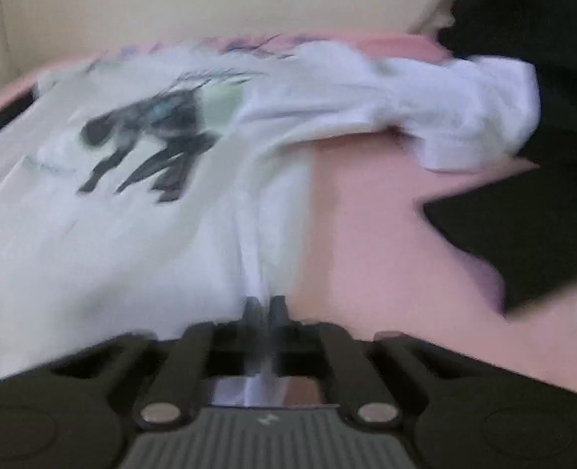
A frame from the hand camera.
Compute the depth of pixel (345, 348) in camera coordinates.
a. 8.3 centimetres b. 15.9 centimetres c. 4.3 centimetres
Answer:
a.
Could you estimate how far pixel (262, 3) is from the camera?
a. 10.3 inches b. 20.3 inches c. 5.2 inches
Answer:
b.
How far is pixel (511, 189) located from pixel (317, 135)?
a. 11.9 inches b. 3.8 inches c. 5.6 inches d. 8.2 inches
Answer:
c.
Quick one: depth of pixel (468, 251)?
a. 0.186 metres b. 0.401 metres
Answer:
a.
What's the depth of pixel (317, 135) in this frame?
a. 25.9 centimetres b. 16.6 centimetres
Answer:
a.
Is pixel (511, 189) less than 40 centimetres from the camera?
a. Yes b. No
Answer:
a.
